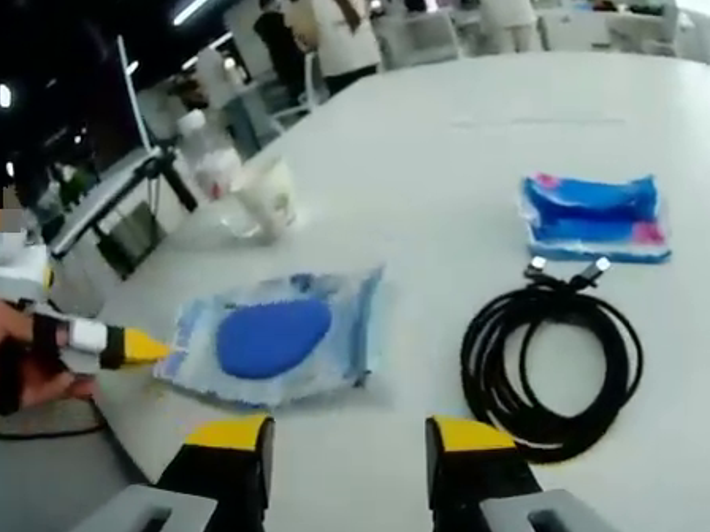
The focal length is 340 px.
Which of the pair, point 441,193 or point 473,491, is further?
point 441,193

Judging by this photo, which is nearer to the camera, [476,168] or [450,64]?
[476,168]

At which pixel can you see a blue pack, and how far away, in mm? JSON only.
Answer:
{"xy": [591, 216], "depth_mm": 220}

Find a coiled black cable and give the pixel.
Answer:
(552, 371)

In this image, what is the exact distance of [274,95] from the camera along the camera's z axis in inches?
115.99

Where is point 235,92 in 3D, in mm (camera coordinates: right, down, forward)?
(-1279, -1879, 3118)

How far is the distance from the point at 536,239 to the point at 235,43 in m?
4.770

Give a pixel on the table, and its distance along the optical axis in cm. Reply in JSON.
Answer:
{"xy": [452, 149], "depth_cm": 40.9}

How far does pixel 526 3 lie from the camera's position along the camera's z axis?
1672mm

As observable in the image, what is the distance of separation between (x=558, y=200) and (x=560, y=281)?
84 millimetres

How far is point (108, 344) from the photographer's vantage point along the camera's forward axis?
0.203 m

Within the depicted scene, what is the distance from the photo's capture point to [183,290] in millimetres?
382

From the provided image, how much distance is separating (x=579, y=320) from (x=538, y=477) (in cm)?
10.3

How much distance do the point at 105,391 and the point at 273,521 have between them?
0.274 metres

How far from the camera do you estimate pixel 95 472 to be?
0.668ft

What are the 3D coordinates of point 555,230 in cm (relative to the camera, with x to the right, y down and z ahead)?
(16.0, -2.7, 23.2)

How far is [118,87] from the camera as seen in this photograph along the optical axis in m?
0.429

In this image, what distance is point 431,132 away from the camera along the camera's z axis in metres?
0.475

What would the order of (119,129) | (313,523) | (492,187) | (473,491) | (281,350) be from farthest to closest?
(119,129)
(492,187)
(281,350)
(313,523)
(473,491)

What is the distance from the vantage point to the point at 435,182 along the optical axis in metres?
0.361
